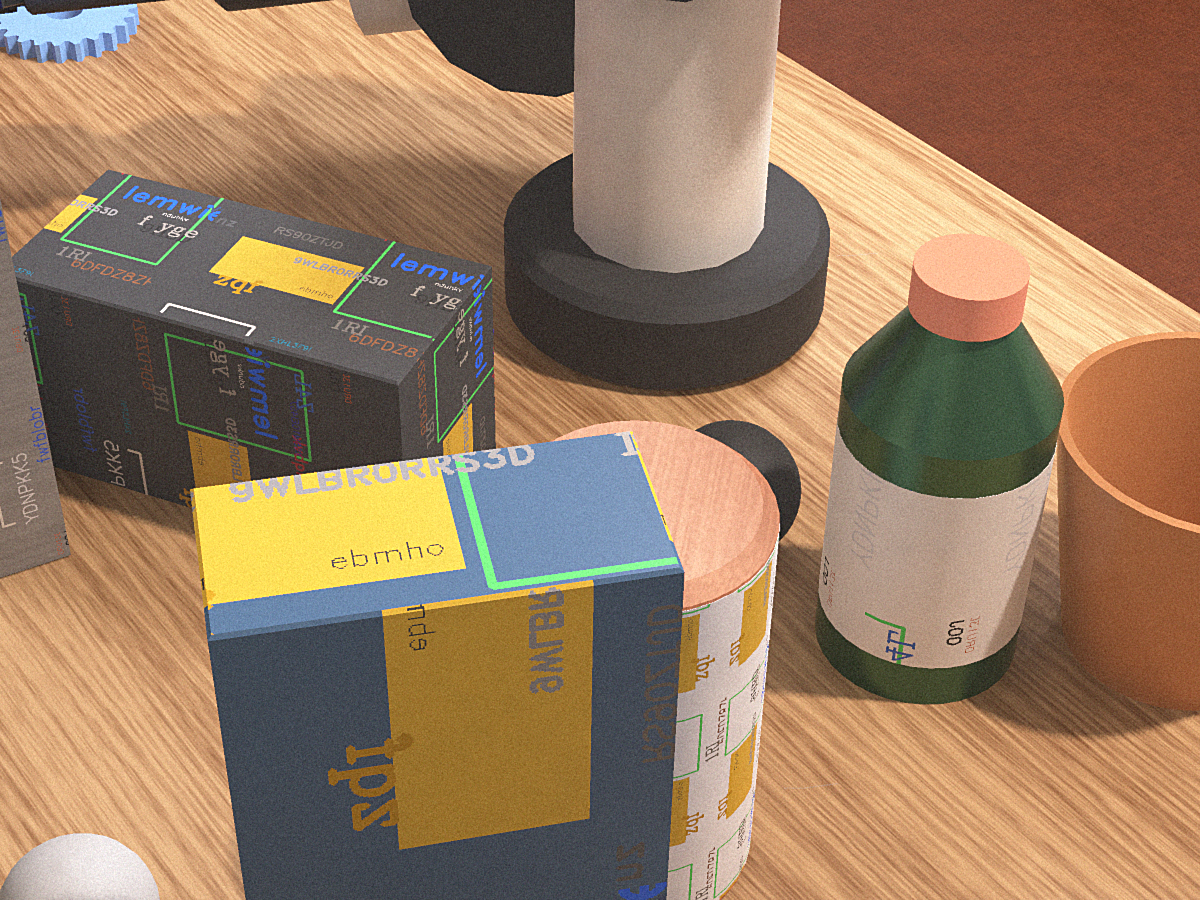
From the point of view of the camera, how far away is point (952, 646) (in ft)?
1.942

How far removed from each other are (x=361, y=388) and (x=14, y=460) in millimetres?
106

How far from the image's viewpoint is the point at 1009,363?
0.548 meters

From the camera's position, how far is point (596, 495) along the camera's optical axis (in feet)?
1.355

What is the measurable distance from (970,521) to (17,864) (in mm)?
258

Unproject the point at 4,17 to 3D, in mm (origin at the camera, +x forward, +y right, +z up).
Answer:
(891, -251, 182)

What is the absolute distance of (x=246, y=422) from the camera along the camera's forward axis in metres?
0.632

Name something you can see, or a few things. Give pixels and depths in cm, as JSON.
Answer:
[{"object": "bottle", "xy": [939, 481], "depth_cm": 55.3}]

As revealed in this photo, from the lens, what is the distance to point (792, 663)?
619 millimetres

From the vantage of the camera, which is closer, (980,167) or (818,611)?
(818,611)

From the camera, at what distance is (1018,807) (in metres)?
0.578

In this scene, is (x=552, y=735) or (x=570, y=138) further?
(x=570, y=138)

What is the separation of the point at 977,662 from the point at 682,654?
0.502 feet

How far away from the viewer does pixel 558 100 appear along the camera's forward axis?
0.862 m

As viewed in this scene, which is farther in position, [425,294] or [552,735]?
[425,294]

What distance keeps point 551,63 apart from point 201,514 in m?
0.329

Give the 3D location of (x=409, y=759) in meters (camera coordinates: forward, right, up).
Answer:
(0.414, -0.037, -0.061)

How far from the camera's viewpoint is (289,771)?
1.340 feet
